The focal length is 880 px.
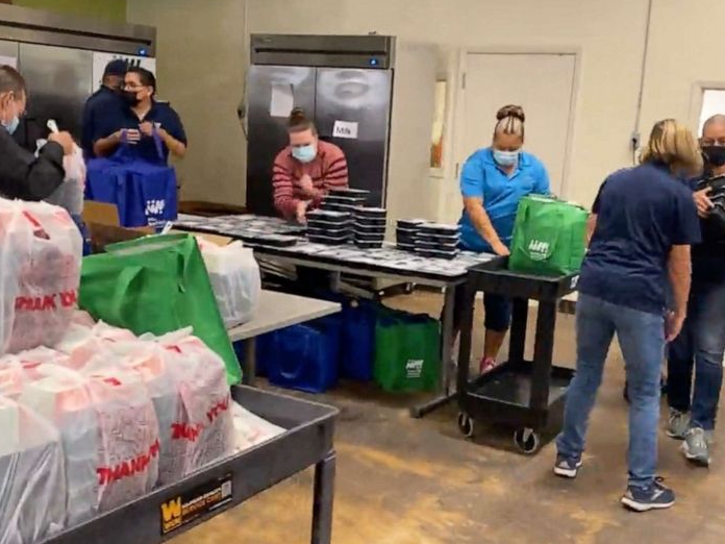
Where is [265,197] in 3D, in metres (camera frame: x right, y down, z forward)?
(-0.64, -0.49, 5.82)

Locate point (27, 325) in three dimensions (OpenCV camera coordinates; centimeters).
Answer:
(-58, 9, 152)

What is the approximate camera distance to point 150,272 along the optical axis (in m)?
1.86

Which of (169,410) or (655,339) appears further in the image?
(655,339)

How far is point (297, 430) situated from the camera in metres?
1.66

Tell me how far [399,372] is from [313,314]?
127 cm

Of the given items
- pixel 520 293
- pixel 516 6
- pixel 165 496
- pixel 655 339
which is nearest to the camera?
pixel 165 496

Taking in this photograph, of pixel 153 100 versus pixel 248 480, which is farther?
pixel 153 100

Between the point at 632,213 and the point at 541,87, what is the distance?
325 cm

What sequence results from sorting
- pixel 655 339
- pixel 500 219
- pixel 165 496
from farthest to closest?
pixel 500 219
pixel 655 339
pixel 165 496

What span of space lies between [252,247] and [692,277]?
5.85 ft

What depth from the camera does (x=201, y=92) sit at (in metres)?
6.76

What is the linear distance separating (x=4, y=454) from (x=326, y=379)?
8.98 ft

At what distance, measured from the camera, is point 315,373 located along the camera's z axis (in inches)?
154

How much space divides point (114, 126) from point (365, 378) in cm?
171

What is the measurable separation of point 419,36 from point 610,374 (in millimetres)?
3815

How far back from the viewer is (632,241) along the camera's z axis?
2564mm

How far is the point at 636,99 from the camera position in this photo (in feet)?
16.7

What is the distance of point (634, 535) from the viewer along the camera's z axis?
762mm

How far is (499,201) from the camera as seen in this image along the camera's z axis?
153 inches

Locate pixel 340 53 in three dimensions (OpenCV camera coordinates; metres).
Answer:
(-0.14, -1.33, 5.36)

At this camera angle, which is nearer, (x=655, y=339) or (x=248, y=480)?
(x=248, y=480)

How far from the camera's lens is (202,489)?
1484mm
